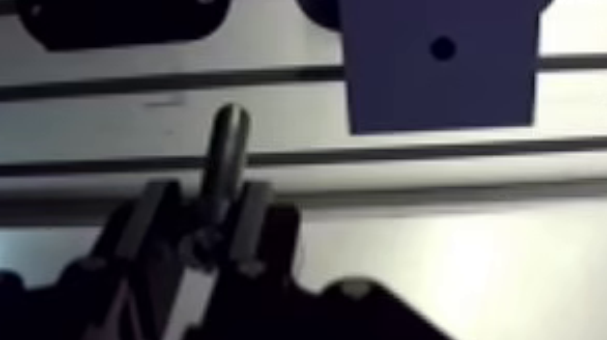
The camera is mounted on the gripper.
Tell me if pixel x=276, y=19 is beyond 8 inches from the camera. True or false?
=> True
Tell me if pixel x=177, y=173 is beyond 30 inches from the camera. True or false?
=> False
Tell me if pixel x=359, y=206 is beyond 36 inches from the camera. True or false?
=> False
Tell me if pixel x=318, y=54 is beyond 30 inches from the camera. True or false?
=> False
